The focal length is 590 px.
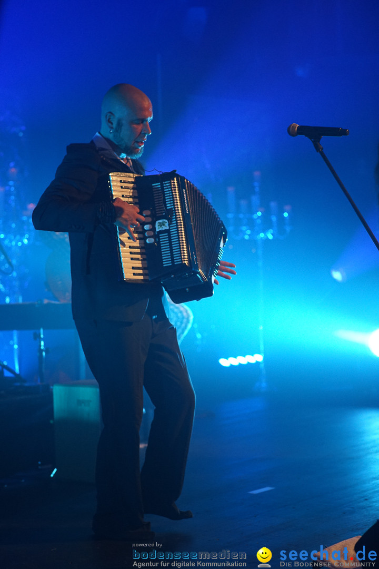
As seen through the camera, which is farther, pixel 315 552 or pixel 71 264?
pixel 71 264

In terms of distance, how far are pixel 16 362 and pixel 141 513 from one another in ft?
17.2

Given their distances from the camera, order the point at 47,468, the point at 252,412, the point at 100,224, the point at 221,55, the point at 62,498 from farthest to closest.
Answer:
the point at 221,55 → the point at 252,412 → the point at 47,468 → the point at 62,498 → the point at 100,224

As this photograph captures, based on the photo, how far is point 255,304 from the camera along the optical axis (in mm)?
7664

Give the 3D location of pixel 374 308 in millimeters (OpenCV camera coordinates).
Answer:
(2206, 292, 7066)

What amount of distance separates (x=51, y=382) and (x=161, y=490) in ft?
15.8

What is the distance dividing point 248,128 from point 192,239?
562 centimetres

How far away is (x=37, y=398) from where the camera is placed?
355 cm

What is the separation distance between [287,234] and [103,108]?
5.45 metres

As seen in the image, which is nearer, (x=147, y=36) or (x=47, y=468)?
(x=47, y=468)

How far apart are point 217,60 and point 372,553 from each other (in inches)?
246

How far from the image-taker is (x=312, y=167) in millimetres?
7492

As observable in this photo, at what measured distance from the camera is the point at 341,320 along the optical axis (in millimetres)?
7348

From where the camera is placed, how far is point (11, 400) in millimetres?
3375

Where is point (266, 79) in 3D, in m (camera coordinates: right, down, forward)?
(0.91, -2.42, 7.02)

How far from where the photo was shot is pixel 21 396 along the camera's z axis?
3.46m

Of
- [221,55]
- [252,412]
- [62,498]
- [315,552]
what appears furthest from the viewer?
[221,55]

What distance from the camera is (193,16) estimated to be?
6395 millimetres

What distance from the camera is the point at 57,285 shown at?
4836mm

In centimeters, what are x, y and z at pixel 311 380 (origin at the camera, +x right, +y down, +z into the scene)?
(156, 122, 757)

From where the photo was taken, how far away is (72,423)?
345cm

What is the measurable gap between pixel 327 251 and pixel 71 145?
18.0ft

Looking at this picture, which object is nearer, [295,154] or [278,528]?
[278,528]
